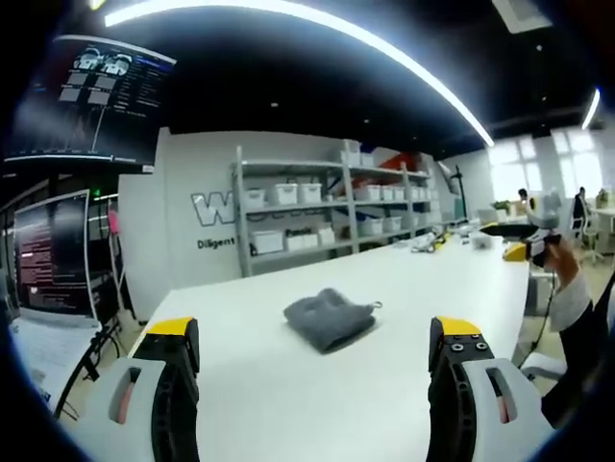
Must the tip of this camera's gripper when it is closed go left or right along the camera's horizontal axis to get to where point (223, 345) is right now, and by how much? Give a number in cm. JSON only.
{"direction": "left", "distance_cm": 21.0}

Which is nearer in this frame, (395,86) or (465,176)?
(395,86)

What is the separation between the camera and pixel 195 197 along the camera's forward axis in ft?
7.985

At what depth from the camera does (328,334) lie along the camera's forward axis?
0.375m

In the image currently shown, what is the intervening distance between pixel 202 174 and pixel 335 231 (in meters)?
2.283

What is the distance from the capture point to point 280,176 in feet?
9.854

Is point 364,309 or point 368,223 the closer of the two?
point 364,309

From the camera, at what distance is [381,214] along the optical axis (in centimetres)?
405.7

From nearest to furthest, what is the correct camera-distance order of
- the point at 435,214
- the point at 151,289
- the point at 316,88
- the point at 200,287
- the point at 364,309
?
the point at 364,309 < the point at 200,287 < the point at 151,289 < the point at 316,88 < the point at 435,214

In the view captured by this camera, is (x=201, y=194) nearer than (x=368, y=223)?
Yes

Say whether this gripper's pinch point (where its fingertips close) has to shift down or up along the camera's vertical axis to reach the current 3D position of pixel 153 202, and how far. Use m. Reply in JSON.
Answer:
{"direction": "up", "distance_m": 0.388}

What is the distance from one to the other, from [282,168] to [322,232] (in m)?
1.063

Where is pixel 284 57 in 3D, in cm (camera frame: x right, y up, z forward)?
(-28.5, 186.1, 160.6)

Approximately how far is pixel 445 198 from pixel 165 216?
6.364 meters

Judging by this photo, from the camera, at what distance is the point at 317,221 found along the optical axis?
3.306m

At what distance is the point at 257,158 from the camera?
9.525ft

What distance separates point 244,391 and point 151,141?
540mm

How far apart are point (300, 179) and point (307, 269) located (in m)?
2.225

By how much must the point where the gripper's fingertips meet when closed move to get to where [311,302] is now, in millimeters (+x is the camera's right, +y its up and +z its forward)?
(4, -137, 378)

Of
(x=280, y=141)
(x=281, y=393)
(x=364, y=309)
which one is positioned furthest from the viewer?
(x=280, y=141)

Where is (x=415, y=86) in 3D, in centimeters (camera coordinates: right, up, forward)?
(156.3, 215.1, 219.6)

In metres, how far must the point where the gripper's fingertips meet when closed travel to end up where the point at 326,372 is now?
0.268

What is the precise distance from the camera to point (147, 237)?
190.0 cm

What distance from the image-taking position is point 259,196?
7.908 ft

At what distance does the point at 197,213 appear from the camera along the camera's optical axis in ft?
8.007

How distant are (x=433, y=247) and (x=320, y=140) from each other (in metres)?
3.029

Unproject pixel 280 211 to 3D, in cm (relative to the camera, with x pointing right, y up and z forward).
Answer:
(-46.2, 27.5, 298.9)
